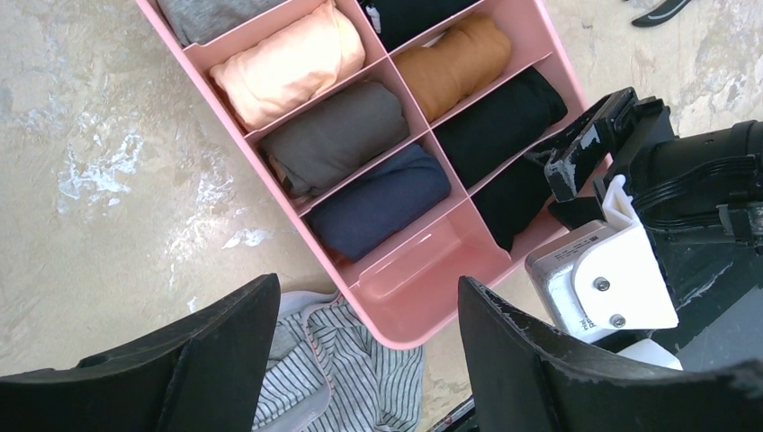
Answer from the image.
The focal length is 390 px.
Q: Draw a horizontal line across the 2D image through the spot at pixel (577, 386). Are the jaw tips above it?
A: yep
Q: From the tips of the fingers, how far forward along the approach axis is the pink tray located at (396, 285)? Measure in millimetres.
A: 113 millimetres
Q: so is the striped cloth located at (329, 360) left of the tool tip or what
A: yep
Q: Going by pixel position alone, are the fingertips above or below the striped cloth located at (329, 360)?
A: above
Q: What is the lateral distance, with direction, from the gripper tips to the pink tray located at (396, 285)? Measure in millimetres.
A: right by 16 millimetres
